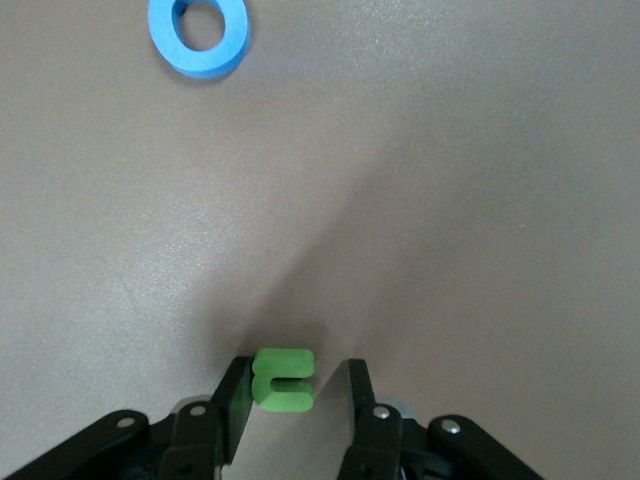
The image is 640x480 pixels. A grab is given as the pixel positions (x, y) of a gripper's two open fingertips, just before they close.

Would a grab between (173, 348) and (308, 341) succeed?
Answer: No

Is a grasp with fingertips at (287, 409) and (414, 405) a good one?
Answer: No

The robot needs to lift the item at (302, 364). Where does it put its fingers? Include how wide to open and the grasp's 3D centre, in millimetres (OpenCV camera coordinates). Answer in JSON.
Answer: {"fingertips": [[231, 378], [340, 377]], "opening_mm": 44, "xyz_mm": [-15, 54, 155]}

